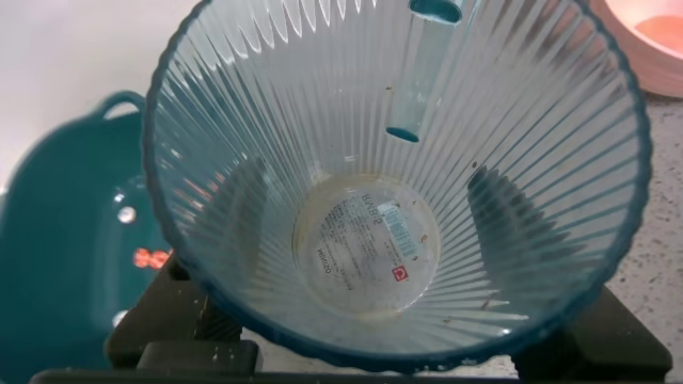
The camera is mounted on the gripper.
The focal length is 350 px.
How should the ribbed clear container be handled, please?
Please grip it gently and keep it steady, as it may be breakable.
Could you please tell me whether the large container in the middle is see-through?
Yes, the large container in the middle is see-through.
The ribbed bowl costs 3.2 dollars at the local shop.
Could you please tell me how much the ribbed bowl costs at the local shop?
It costs 3.2 dollars.
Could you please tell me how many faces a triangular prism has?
A triangular prism has five faces.
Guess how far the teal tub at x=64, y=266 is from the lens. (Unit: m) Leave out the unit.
0.303
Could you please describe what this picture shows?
A clear ribbed container with a label at its base is seen from above between dark gripper fingers, with a teal container on the left and part of a pinkish one at the top right.
